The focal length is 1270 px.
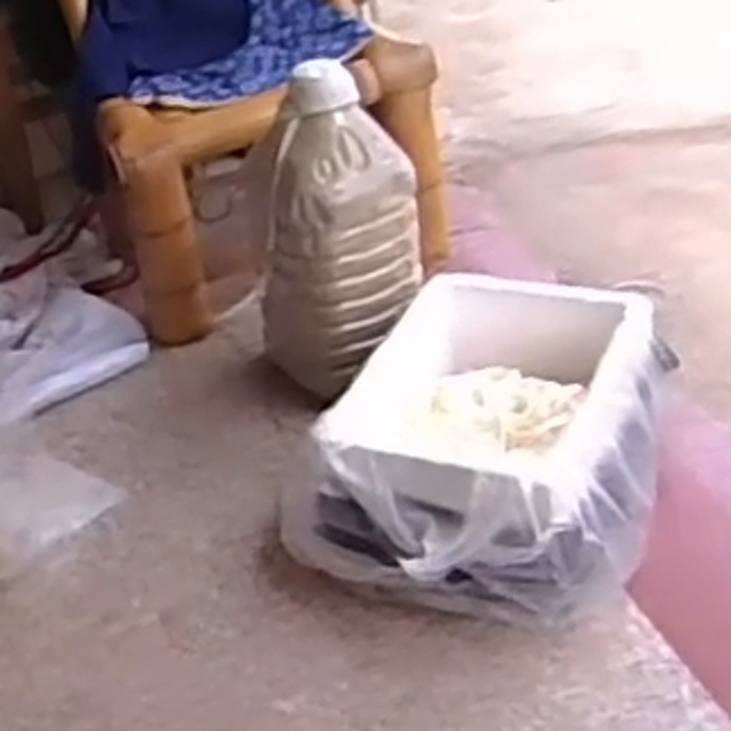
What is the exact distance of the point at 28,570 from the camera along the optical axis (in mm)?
1344

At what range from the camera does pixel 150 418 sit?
159.2cm

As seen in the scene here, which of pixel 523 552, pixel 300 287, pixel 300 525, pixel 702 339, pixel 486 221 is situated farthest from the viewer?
pixel 486 221

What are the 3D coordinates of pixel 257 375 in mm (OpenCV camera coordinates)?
(-142, 13, 1650)

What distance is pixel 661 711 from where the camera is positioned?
116.0 centimetres

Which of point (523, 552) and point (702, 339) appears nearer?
point (523, 552)

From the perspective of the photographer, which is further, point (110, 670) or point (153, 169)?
point (153, 169)

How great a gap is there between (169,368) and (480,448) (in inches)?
21.12

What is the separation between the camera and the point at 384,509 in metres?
1.222

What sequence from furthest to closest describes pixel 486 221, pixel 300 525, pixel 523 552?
pixel 486 221 > pixel 300 525 > pixel 523 552

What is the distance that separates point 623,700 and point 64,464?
27.58 inches

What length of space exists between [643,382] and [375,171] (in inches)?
14.90

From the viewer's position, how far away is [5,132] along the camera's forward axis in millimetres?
1965

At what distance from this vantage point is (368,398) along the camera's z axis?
1351 mm

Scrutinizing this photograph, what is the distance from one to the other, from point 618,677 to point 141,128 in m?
0.888

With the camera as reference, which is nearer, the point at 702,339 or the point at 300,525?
the point at 300,525

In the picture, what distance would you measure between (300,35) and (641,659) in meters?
1.022

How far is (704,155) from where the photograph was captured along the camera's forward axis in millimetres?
2190

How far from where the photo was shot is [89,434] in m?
1.567

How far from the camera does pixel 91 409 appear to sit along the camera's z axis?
1.612 meters

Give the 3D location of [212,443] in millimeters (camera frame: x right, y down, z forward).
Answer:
(-188, 95, 1534)

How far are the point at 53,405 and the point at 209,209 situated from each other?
22.56 inches

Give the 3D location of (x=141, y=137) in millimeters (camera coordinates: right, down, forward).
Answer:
(-289, -295, 1608)
